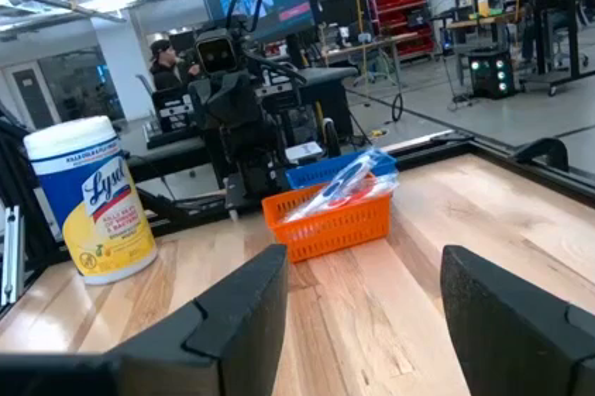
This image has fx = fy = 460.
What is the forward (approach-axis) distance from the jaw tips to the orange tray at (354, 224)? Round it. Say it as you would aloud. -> thirty-eight centimetres
